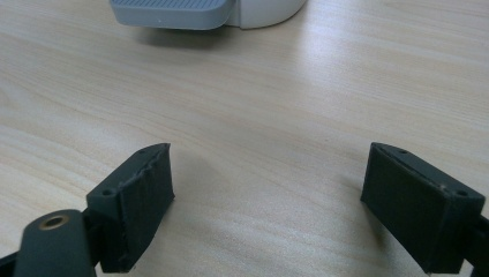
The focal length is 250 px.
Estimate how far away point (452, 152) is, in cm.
11.8
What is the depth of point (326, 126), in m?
0.127
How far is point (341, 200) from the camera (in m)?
0.104
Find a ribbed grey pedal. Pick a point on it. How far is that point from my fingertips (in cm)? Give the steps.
Where the fingertips would meet: pixel (263, 152), depth ~ 11.2 cm
Ribbed grey pedal: pixel (194, 14), depth ~ 13.3 cm
Ahead = object depth - fingertip depth = 13.3 - 11.2 = 2.1 cm
Right of the fingertips ~ -3.5 cm
Down from the fingertips ~ -7.2 cm
Distance = sqrt(ahead**2 + right**2 + down**2) = sqrt(2.1**2 + (-3.5)**2 + (-7.2)**2) = 8.3 cm
